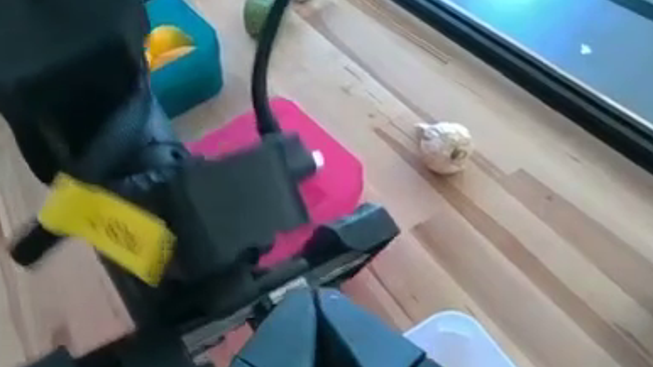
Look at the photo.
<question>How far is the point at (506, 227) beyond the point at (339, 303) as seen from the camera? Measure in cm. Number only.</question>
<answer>34.8</answer>
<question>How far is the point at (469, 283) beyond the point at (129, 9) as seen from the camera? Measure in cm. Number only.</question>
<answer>24.9</answer>
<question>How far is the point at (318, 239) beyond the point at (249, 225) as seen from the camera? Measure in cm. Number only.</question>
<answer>7.0</answer>
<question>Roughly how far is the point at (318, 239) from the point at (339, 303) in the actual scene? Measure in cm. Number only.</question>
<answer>14.4</answer>
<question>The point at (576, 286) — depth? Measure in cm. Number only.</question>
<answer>40.6</answer>
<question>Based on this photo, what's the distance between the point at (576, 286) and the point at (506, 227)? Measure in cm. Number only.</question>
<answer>6.6</answer>
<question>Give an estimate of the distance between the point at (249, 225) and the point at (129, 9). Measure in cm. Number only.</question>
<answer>7.7</answer>
